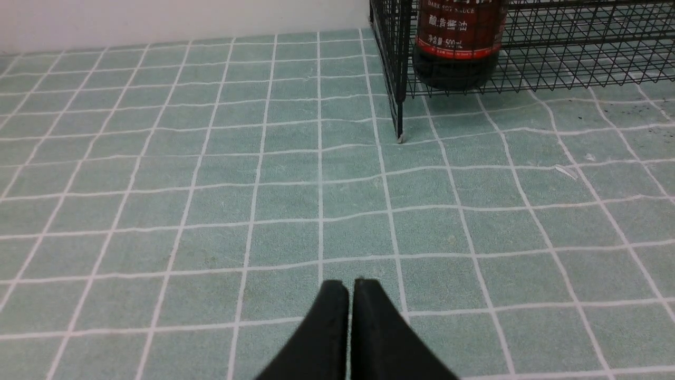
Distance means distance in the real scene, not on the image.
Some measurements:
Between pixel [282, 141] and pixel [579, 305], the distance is 238 mm.
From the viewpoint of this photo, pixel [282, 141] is 382 mm away.
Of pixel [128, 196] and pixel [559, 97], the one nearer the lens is pixel [128, 196].
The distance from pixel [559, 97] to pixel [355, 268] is 264 mm.
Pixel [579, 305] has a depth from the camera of 260 mm.
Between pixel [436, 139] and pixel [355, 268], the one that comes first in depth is pixel [355, 268].
